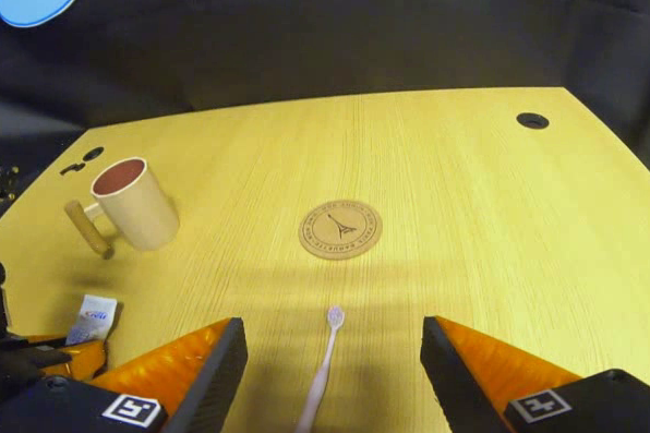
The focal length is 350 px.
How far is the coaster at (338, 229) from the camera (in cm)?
38.0
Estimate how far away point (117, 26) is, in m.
0.502
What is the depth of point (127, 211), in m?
0.355
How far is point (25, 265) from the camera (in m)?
0.387
